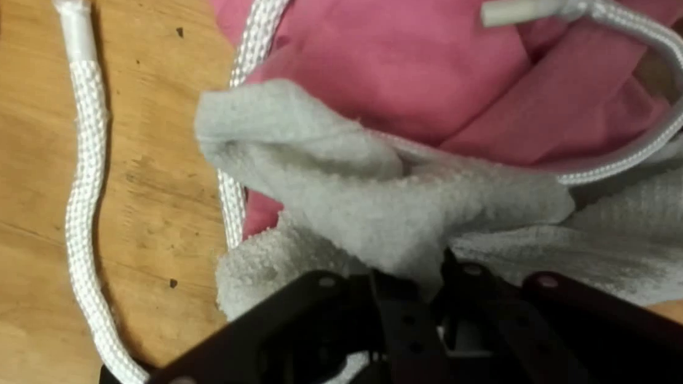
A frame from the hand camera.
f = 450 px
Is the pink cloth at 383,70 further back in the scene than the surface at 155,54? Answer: No
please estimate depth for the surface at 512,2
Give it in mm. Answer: 173 mm
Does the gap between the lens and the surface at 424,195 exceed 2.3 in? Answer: Yes
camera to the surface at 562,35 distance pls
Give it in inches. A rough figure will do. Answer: 7 in
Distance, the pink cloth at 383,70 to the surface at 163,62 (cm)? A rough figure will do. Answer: 11 cm
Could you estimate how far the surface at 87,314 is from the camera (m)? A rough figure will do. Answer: 0.28 m
